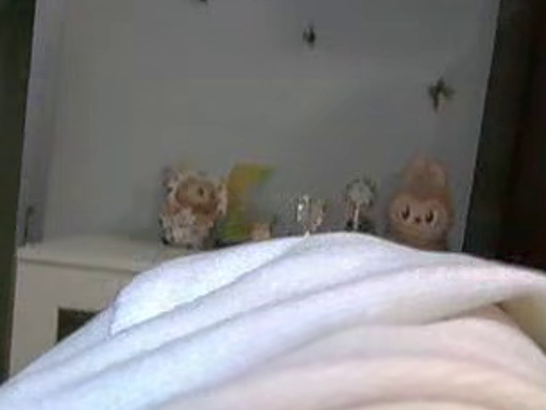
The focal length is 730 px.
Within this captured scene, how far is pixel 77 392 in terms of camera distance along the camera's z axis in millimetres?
76

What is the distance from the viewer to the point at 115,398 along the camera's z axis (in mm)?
74

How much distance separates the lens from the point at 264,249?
0.386ft

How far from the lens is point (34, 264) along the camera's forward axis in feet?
3.85

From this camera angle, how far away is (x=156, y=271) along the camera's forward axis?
11.3 cm

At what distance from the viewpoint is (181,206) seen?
149.5cm

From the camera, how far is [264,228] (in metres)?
1.47

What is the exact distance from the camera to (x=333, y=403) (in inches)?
2.72

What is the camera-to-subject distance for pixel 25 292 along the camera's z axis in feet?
3.88
